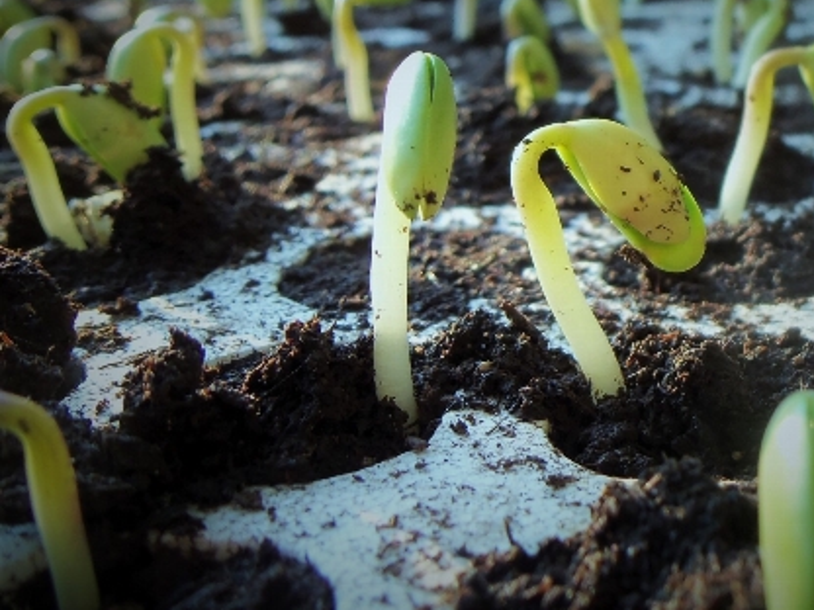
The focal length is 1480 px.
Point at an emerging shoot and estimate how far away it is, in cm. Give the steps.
Pixel: (623, 204)
Edge pixels: (599, 397), (605, 120)
Apparent span = sqrt((605 - 599)^2 + (397 - 120)^2) = 277 px
Physical span: about 3.2 cm
Distance from the camera = focal length * physical span / apparent span = 1480 * 3.2 / 277 = 17.1 cm
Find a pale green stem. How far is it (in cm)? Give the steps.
Pixel: (560, 264)
Edge pixels: (523, 143), (601, 395)
Apparent span = sqrt((601 - 523)^2 + (395 - 143)^2) = 264 px
Physical span: about 3.2 cm
Distance from the camera = focal length * physical span / apparent span = 1480 * 3.2 / 264 = 17.9 cm
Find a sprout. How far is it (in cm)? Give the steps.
Pixel: (406, 202)
Edge pixels: (382, 397), (425, 53)
Apparent span = sqrt((425 - 382)^2 + (397 - 53)^2) = 347 px
Physical span: about 3.9 cm
Distance from the camera = focal length * physical span / apparent span = 1480 * 3.9 / 347 = 16.6 cm
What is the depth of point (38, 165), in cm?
22.2
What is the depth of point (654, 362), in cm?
19.1
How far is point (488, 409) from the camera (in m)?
0.19
